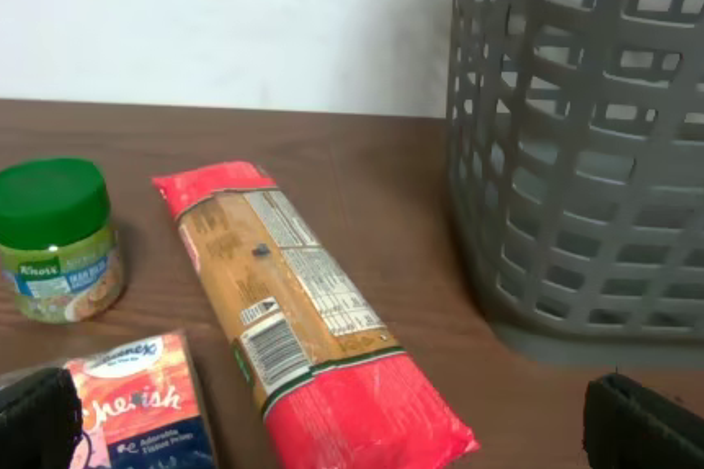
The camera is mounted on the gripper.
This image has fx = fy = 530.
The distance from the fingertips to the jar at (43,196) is 0.256 metres.
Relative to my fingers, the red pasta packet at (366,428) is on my right.
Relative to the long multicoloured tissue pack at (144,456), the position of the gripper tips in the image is higher.
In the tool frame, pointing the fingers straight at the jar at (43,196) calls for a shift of 0.159 metres left and 0.049 metres down.
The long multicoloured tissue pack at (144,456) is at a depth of 0.201 metres.
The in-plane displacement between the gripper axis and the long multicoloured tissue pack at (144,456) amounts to 0.071 metres left and 0.100 metres down.
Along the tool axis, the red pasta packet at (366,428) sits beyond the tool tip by 0.102 metres.
